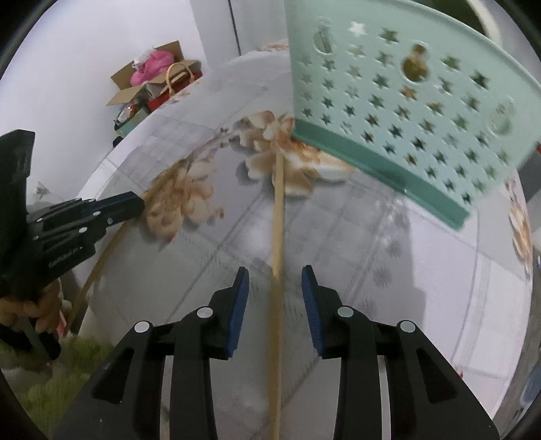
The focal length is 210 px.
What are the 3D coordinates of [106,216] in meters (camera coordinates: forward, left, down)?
(0.126, 0.138, -0.006)

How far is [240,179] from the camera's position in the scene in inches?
6.83

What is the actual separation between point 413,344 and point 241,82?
1.167ft

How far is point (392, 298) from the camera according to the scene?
117 mm

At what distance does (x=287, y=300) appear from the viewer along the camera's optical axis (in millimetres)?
125

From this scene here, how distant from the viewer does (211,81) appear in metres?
0.285

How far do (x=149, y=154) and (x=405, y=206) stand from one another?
0.904ft

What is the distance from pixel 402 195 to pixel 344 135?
70mm

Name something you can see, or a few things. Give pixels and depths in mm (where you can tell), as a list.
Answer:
- mint star-holed utensil basket (405, 101): 94 mm
- green rug (50, 389)

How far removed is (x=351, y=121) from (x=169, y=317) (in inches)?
7.77

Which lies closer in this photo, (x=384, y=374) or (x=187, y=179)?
(x=384, y=374)

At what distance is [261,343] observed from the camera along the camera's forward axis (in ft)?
0.374

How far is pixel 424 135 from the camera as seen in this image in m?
0.103

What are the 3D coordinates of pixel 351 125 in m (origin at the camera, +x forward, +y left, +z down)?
(0.141, -0.057, -0.075)

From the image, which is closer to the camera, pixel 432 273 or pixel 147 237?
pixel 432 273

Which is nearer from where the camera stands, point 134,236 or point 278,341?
point 278,341

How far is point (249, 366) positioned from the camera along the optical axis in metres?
0.107

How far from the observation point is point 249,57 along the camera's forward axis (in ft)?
1.104
